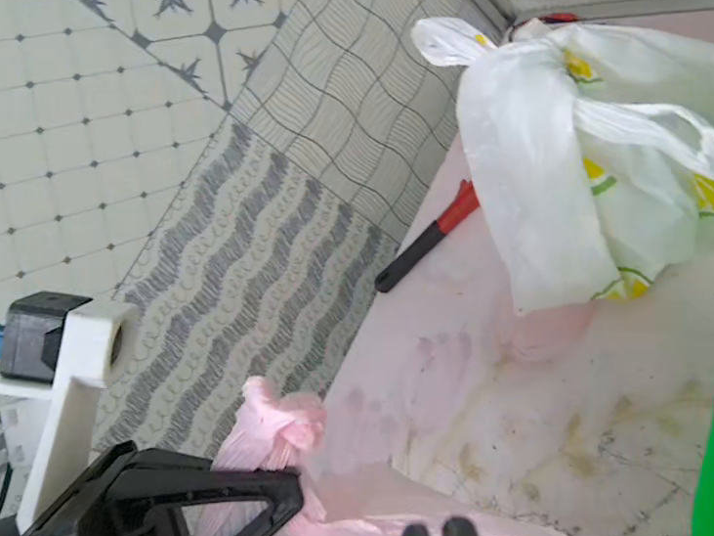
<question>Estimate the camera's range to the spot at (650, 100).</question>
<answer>474 mm</answer>
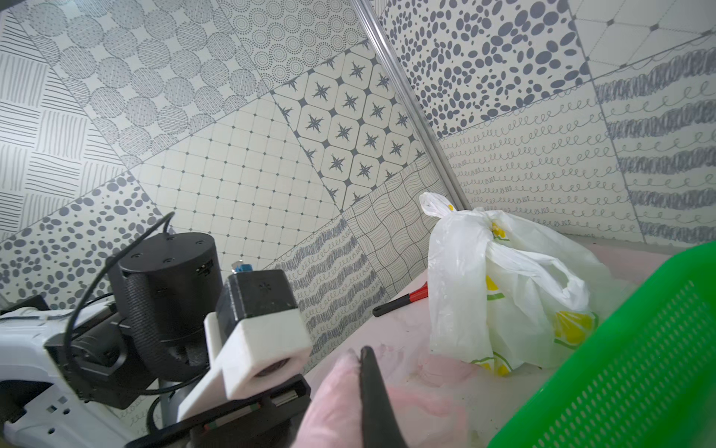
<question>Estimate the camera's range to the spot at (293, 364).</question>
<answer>115 mm</answer>
